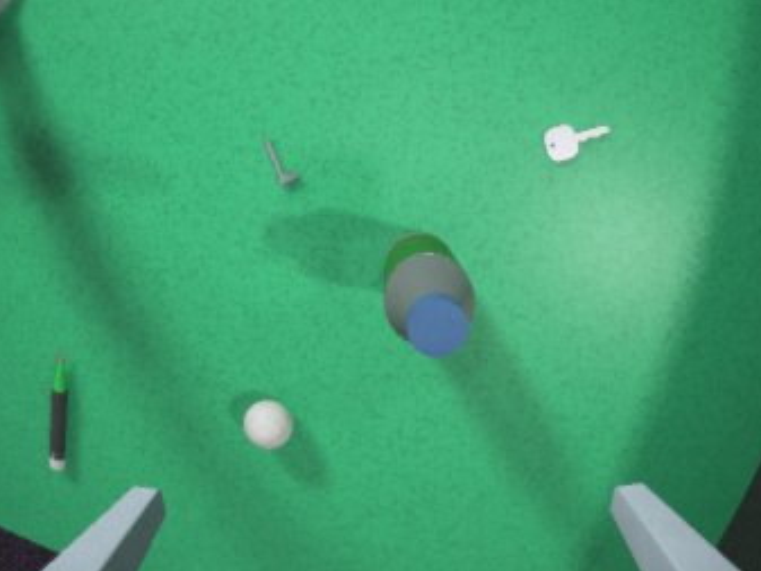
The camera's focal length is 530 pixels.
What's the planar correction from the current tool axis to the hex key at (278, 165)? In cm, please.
Left: 8.0 cm and up: 6.5 cm.
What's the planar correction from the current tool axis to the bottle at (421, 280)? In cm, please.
Right: 1.8 cm and up: 0.7 cm.
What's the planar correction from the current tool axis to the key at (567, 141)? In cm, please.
Right: 13.8 cm and up: 8.6 cm.
